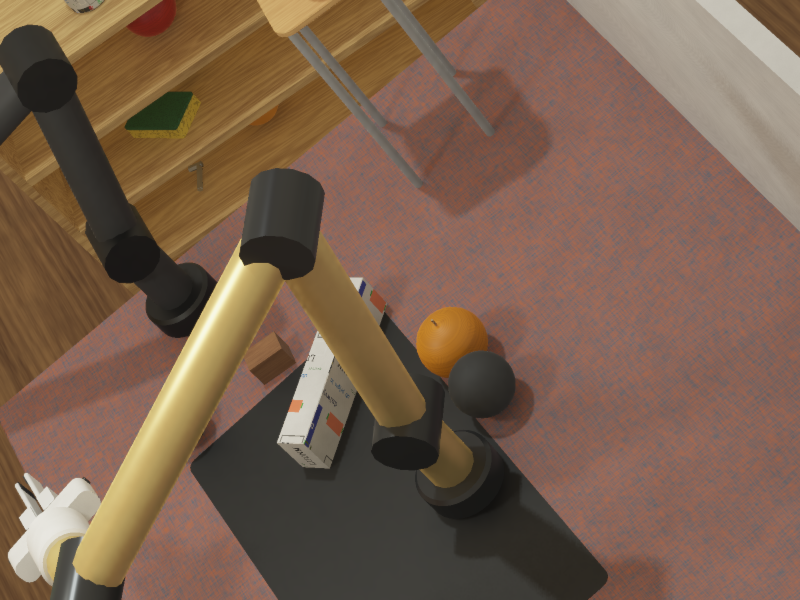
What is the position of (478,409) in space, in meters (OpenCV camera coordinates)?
(0.077, 0.107, 2.228)

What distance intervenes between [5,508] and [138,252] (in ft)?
4.39

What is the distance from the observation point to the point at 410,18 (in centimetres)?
248.7

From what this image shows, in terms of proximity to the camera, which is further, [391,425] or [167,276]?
[167,276]

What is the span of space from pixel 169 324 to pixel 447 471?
0.48 metres

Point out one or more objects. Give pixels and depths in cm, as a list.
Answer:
- block (269, 358): 242.3 cm

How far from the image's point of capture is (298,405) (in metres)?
2.33

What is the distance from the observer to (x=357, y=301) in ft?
6.51

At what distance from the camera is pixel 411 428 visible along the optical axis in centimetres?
211.0

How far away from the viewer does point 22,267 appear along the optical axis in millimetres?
3981

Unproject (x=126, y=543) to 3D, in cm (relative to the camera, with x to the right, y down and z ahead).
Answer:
(-24.0, 21.4, 200.9)

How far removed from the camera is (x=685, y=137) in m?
2.34

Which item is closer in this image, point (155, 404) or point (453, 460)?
point (155, 404)

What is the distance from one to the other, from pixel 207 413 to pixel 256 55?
143.3 cm

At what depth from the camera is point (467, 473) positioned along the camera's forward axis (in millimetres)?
2195

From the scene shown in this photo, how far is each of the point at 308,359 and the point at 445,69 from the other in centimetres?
33.8

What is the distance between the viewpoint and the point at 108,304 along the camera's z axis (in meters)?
3.82

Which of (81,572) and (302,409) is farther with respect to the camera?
(302,409)
